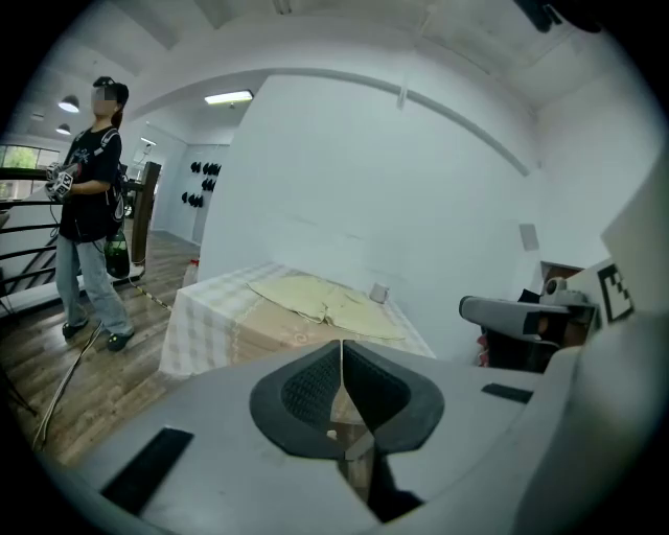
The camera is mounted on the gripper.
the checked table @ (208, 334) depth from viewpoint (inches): 13.3
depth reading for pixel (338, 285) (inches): 34.4
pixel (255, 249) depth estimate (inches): 36.0
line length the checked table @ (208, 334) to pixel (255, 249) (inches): 26.2
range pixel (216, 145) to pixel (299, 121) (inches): 137.7
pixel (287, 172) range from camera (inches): 33.2
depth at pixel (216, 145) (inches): 98.6
